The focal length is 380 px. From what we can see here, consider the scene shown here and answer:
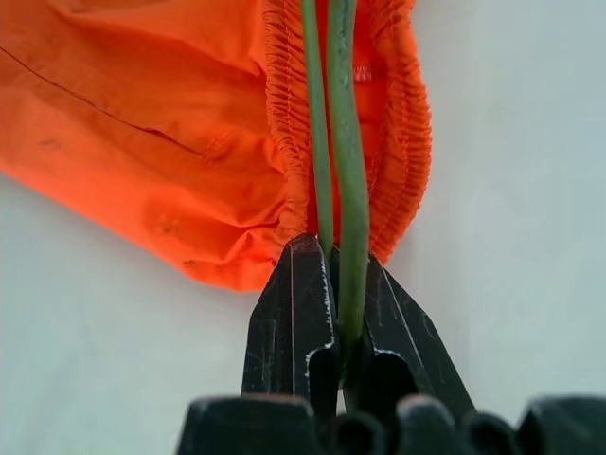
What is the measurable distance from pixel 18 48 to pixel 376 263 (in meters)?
0.20

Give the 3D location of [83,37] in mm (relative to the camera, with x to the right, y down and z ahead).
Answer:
(-96, -85, 165)

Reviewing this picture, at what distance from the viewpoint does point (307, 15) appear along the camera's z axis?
91 mm

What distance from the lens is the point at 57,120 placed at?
6.19 inches

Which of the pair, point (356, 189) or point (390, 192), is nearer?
point (356, 189)

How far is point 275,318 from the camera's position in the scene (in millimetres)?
64

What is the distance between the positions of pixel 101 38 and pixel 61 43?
2.1 centimetres

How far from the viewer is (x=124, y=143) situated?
0.488ft

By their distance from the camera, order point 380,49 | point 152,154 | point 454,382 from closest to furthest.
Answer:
point 454,382
point 380,49
point 152,154

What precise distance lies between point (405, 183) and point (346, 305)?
49 mm

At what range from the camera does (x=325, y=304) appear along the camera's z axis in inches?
2.55

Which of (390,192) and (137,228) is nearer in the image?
(390,192)

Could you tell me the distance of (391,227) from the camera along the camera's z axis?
0.10 meters

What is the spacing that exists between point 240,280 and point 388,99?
0.242ft

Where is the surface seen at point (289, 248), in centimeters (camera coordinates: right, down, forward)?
(-0.2, 0.4, 7.7)

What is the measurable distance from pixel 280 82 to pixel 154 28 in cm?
8.8

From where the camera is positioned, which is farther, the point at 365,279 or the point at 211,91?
the point at 211,91

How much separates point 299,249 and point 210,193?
66mm

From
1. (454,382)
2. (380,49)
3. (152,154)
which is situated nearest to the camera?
(454,382)

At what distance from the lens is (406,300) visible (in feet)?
0.22

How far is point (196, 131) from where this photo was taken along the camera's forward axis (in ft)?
0.47

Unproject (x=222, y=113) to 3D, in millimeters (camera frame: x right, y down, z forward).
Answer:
(-29, -44, 144)

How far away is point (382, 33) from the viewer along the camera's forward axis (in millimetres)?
102
